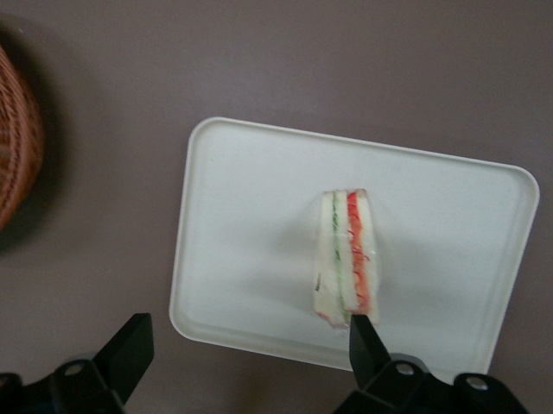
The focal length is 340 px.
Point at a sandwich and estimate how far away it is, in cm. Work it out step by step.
Location: (346, 260)
Edges: (315, 259), (376, 257)
Size in the image = sqrt((376 - 315)**2 + (259 - 257)**2) = 61 px
True size ~ 6.0 cm
Depth = focal length * true size / size in the image = 340 * 6.0 / 61 = 33.4 cm
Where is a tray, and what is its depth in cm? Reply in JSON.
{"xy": [243, 224], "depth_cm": 38.7}
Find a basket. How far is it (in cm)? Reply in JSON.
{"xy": [17, 139], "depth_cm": 33.2}
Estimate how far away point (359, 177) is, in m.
0.368
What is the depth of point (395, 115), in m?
0.357
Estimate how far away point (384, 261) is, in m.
0.380
